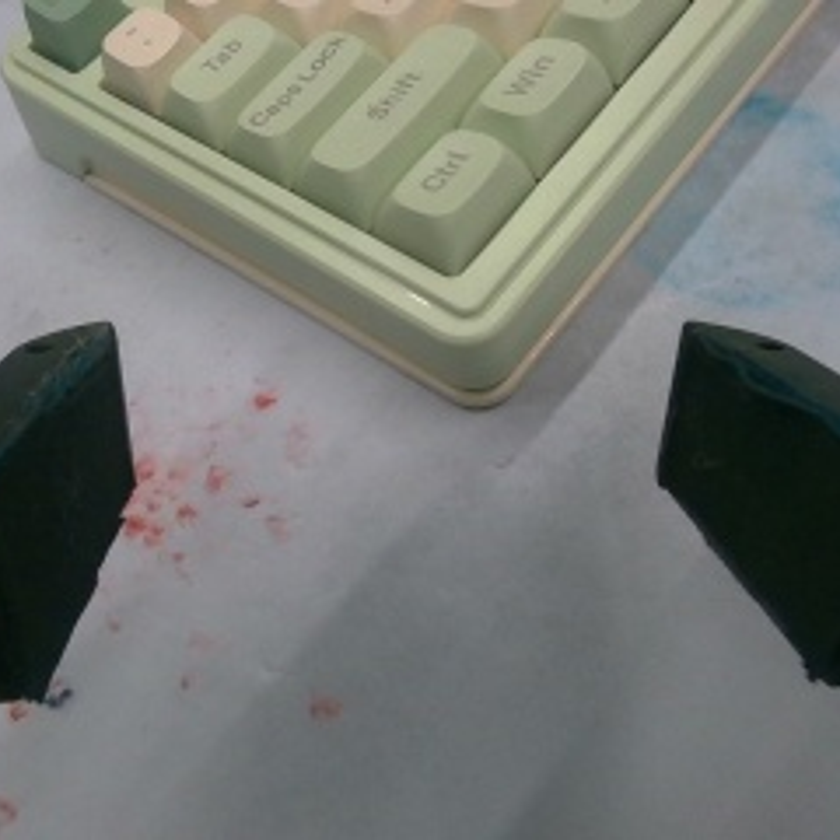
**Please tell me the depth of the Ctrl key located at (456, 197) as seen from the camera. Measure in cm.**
11.9 centimeters

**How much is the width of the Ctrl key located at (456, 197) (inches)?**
0.9 inches

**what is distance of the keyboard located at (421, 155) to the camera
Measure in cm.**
13.0 centimeters

